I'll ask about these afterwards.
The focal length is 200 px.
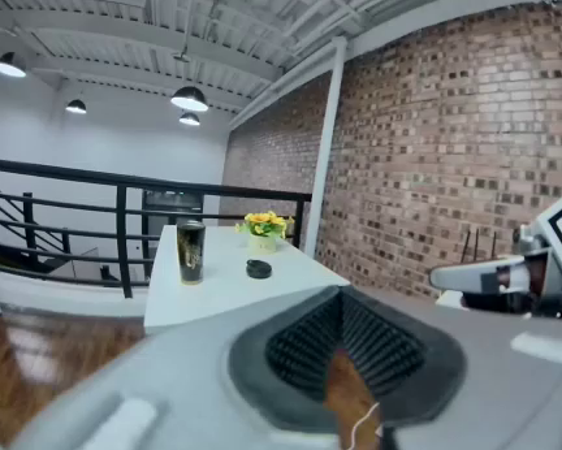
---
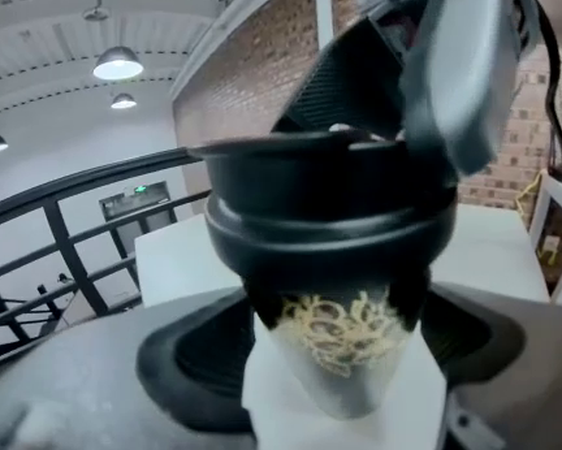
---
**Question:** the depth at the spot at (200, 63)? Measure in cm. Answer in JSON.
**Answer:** {"estimate_cm": 239.2}

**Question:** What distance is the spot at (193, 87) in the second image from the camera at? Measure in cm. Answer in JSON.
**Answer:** {"estimate_cm": 290.0}

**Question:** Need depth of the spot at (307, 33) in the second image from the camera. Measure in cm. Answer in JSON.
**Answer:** {"estimate_cm": 99.6}

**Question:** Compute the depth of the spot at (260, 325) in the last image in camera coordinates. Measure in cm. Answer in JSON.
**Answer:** {"estimate_cm": 23.7}

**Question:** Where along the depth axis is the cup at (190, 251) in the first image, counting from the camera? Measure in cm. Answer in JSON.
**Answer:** {"estimate_cm": 54.0}

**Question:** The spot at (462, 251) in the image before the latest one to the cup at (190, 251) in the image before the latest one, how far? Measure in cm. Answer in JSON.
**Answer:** {"estimate_cm": 114.0}

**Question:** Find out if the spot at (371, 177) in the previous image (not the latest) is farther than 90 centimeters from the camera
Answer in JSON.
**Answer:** {"estimate": true}

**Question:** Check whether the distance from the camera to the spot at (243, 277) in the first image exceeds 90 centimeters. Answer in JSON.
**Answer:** {"estimate": false}

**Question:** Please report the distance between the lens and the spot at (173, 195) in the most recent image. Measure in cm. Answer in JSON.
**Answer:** {"estimate_cm": 502.0}

